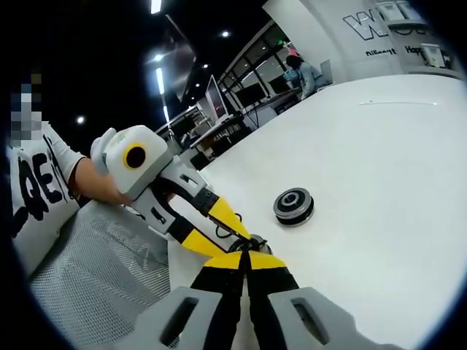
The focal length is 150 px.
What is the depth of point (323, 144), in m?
0.245
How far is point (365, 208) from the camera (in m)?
0.106
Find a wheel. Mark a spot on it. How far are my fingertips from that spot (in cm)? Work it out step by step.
Where the fingertips would meet: pixel (245, 249), depth ≈ 12.5 cm
Wheel: pixel (293, 206), depth ≈ 14.3 cm
Forward = object depth − fingertip depth = 14.3 − 12.5 = 1.8 cm
Right of the fingertips ≈ 4.7 cm
Down from the fingertips ≈ -3.5 cm
Distance = √(forward² + right² + down²) = √(1.8² + 4.7² + (-3.5)²) = 6.1 cm
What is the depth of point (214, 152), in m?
3.528
